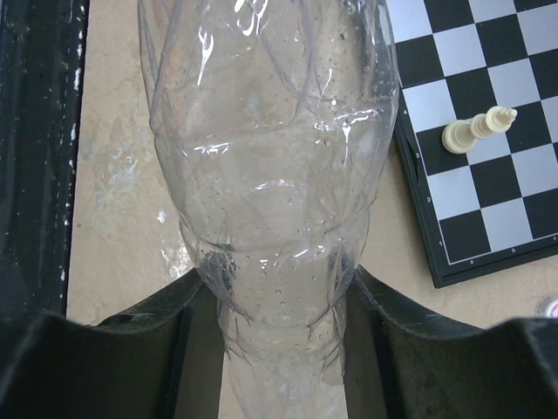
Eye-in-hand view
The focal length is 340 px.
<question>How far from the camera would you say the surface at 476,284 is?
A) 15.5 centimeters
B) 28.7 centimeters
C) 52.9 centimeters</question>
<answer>B</answer>
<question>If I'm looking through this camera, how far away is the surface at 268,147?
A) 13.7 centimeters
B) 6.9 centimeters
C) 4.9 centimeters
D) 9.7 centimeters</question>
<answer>B</answer>
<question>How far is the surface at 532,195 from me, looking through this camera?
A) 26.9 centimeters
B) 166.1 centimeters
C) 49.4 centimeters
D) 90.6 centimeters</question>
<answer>A</answer>
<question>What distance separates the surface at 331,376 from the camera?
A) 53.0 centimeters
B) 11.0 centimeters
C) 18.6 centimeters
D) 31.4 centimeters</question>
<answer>B</answer>
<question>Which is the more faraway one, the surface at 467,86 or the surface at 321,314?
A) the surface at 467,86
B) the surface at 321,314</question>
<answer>A</answer>
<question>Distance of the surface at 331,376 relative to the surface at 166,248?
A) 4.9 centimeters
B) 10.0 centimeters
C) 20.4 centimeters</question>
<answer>C</answer>
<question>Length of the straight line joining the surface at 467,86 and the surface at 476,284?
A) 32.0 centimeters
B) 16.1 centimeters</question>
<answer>B</answer>
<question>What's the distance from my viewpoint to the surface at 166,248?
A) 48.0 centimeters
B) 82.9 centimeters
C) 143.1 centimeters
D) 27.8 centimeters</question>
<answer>D</answer>
